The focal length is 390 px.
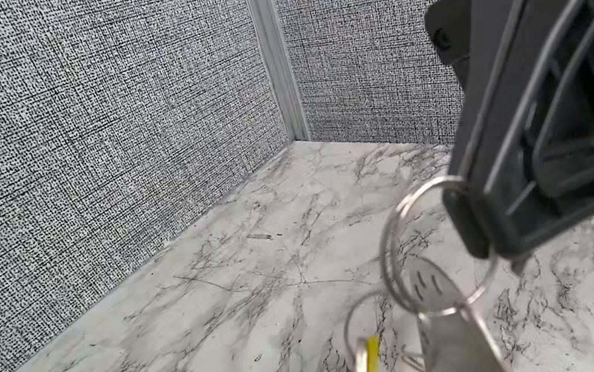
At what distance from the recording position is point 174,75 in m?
0.68

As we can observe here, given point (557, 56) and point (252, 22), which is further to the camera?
point (252, 22)

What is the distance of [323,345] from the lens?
0.38m

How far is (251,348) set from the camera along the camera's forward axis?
15.83 inches

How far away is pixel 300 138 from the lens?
35.63 inches

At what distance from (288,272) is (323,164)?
0.27m

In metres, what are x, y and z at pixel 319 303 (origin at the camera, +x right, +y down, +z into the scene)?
(0.028, 0.121, 0.422)

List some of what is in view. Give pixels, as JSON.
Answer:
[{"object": "silver wire ring", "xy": [386, 238]}]

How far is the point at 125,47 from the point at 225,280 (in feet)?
1.18

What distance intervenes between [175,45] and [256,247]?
1.162ft

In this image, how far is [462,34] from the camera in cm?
12.7

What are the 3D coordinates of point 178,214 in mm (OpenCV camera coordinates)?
(-193, 47, 692)

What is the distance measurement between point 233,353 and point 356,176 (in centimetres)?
33.3

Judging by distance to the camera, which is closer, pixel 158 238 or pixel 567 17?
pixel 567 17

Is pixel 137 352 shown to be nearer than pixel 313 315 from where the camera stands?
No

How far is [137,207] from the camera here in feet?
2.10

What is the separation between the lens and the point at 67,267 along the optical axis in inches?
22.46

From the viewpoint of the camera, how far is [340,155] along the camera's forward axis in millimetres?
719
